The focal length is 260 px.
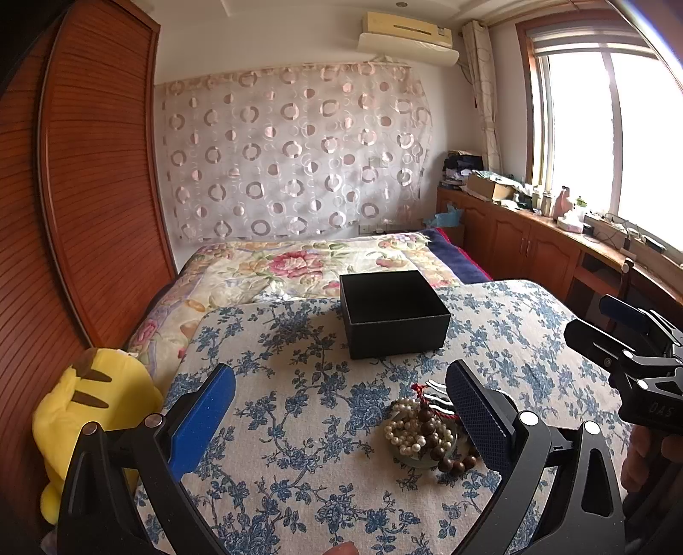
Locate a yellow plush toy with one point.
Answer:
(94, 410)

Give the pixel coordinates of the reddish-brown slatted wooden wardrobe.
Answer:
[86, 171]

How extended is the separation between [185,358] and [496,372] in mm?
421

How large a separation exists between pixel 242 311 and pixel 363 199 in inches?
76.05

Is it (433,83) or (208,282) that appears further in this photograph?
(433,83)

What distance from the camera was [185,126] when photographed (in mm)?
1529

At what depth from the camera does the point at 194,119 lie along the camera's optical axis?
59.92 inches

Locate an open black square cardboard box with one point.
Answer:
(395,316)

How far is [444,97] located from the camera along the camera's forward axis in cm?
175.8

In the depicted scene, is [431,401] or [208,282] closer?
[431,401]

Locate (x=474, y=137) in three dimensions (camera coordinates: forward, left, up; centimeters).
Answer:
(191.5, -124.3, 143.1)

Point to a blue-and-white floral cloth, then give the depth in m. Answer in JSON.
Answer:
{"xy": [299, 448], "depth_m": 0.216}

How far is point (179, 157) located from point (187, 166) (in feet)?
0.36

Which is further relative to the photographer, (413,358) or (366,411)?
(413,358)

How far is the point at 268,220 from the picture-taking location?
2.08 metres

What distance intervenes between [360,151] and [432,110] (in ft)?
2.60

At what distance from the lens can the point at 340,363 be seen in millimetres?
317

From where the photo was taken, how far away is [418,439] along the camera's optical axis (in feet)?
0.64

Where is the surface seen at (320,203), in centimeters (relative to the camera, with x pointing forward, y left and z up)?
(209.4, 17.3, 72.7)

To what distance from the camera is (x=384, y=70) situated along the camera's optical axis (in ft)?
5.18

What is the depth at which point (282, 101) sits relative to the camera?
1.62m
